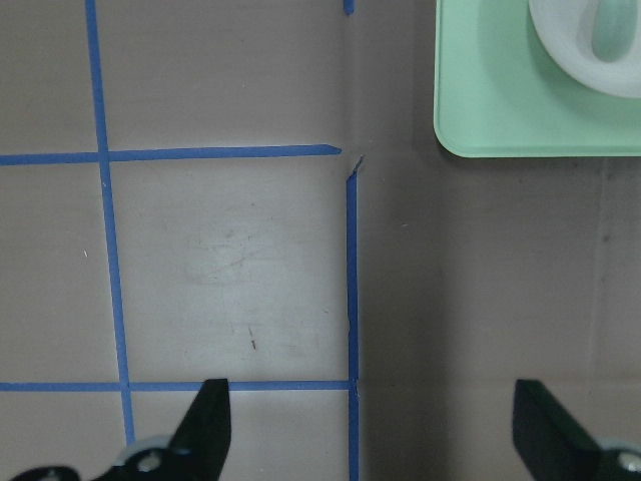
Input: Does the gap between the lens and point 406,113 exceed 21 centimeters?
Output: Yes
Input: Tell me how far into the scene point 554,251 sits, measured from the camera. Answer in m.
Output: 0.458
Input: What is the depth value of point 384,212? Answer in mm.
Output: 458
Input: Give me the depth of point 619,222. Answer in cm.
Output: 45.2
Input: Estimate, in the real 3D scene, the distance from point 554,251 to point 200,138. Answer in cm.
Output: 36.1
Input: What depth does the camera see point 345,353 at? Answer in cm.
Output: 48.3
